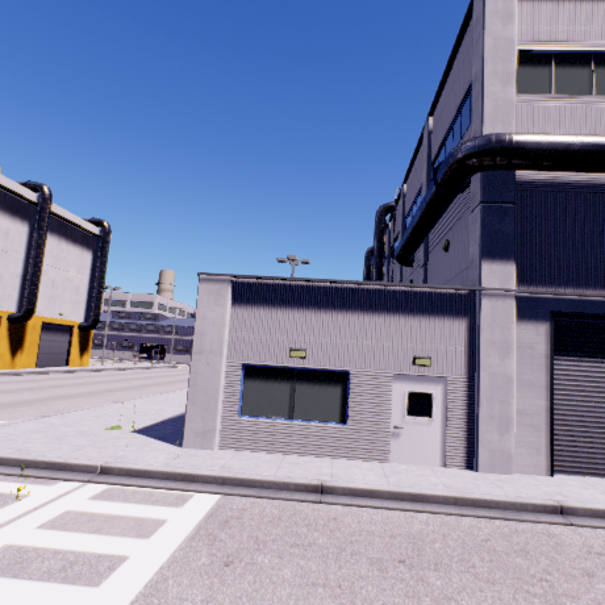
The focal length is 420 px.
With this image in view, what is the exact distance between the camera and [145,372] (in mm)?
48893

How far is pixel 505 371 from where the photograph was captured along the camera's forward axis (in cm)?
1129

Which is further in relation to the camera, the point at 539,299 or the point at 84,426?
the point at 84,426

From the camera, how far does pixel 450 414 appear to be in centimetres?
1146

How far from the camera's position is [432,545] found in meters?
7.00

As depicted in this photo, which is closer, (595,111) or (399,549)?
(399,549)

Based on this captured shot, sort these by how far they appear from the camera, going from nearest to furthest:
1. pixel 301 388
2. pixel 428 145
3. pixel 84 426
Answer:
pixel 301 388 < pixel 84 426 < pixel 428 145

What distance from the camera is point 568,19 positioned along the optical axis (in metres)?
12.7

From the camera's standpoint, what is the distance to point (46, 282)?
41602 millimetres

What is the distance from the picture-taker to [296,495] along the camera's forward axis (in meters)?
8.92

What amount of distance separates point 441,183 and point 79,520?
497 inches

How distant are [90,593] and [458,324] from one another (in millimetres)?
10060

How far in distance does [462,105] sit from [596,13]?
175 inches

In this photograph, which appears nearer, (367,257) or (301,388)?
(301,388)

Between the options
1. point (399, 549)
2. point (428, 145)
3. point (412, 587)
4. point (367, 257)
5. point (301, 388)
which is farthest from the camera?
point (367, 257)

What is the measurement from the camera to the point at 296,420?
38.8 feet

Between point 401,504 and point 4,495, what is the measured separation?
7.80 m

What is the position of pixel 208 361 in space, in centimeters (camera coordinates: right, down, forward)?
(-266, 168, 1199)

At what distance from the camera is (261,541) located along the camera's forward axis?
6.78 meters

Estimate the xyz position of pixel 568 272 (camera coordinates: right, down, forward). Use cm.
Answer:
(751, -82, 1171)

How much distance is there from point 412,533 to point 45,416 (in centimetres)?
1357

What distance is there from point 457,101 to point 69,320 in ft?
143

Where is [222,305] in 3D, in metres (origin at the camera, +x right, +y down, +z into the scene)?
(-2.28, 0.11, 12.17)
